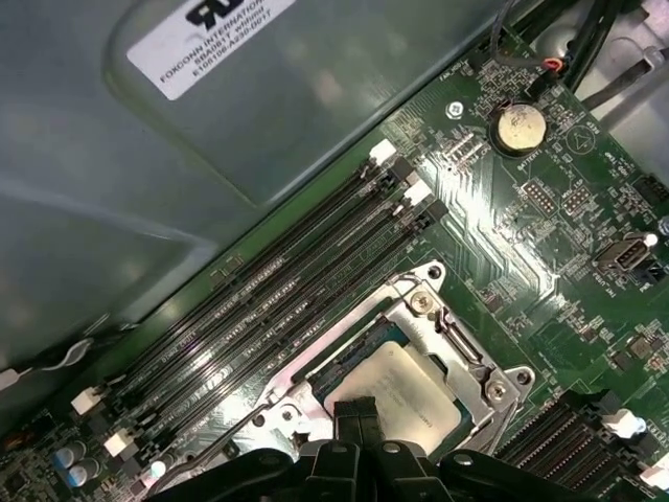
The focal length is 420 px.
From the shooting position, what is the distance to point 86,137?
0.07 meters

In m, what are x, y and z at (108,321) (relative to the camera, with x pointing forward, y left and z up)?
(0.162, 0.088, -0.026)

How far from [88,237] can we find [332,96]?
7.7 cm

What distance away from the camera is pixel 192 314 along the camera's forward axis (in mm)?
171

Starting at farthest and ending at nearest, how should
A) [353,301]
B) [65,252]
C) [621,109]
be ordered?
[621,109] → [353,301] → [65,252]

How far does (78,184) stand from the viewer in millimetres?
75

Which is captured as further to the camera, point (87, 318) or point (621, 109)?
point (621, 109)

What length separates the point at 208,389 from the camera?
6.69 inches

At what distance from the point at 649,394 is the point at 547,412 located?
0.141ft

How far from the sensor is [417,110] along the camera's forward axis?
176mm

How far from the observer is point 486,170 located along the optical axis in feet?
0.57

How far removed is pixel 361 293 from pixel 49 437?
14.3cm

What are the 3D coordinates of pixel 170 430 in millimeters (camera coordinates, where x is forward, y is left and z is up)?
(168, 66, -71)

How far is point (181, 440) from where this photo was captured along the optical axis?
0.554 feet

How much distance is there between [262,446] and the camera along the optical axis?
16.8 centimetres

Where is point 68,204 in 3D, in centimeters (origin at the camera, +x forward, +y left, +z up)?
(7.8, 5.0, 1.0)

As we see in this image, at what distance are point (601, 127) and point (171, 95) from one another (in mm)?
178

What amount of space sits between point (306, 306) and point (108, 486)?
4.31 inches

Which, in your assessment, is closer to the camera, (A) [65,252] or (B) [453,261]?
(A) [65,252]

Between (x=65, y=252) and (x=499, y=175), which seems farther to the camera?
(x=499, y=175)

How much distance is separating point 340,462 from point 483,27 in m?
0.17

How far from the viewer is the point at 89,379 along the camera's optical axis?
17.1 cm

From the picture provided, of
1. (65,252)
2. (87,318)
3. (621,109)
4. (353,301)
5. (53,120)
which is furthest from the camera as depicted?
(621,109)
